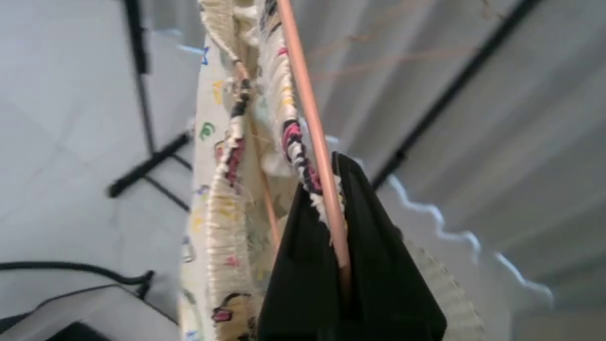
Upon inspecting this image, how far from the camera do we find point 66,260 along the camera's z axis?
1.004 meters

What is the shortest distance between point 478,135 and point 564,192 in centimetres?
35.2

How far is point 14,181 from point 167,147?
19.69 inches

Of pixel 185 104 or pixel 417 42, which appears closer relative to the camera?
pixel 417 42

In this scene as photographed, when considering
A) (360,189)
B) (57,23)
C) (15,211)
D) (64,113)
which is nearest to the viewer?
(360,189)

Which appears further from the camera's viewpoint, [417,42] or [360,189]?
[417,42]

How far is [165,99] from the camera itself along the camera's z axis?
1.461m

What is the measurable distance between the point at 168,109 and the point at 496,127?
1299mm

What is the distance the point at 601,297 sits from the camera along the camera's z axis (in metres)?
1.246

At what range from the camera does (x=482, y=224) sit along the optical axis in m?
1.401

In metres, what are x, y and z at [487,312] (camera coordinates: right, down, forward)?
(0.765, 0.588, 1.340)

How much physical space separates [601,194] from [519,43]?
0.593 metres

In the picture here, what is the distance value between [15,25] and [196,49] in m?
0.775

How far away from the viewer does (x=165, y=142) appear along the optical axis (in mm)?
1337

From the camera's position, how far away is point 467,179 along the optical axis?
129.2 cm

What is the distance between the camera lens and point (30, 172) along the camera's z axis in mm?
1120

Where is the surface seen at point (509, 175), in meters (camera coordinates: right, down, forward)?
(0.758, 0.016, 1.189)

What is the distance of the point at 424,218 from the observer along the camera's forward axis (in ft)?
4.896

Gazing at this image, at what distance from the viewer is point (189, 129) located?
4.602ft

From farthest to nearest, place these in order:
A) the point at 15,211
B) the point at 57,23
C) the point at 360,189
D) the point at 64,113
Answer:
the point at 57,23 > the point at 64,113 > the point at 15,211 > the point at 360,189

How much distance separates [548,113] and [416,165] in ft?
1.644

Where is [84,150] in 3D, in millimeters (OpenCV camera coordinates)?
(-824, -74, 1217)
